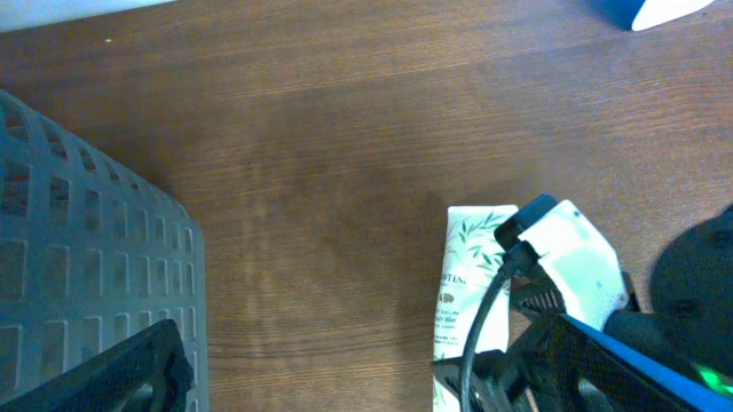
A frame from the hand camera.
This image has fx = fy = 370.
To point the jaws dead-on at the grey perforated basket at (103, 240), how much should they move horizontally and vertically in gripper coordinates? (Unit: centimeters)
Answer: left by 16, down by 4
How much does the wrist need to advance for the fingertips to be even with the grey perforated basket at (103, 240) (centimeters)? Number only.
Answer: 11
